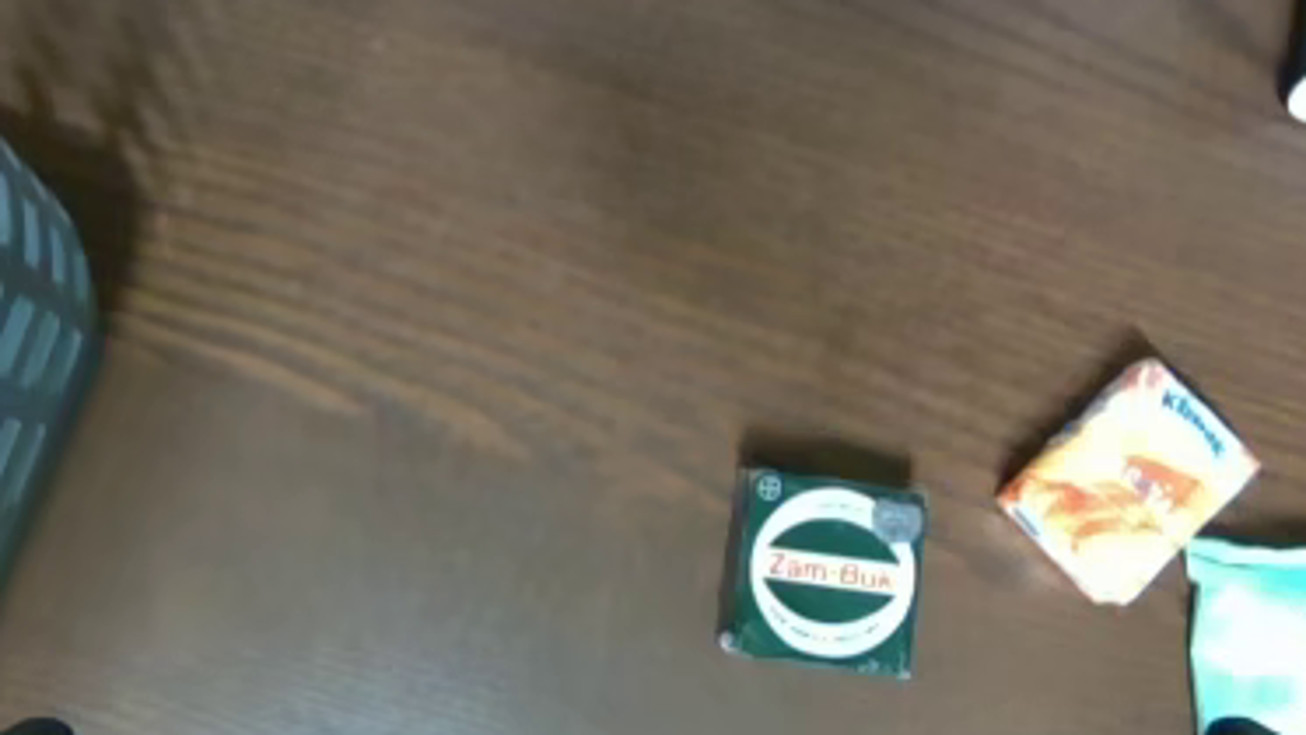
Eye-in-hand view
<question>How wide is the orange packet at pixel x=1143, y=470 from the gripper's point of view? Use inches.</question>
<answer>Somewhere near 2.9 in.</answer>
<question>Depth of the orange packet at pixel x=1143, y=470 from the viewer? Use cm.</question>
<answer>Approximately 38.9 cm.</answer>
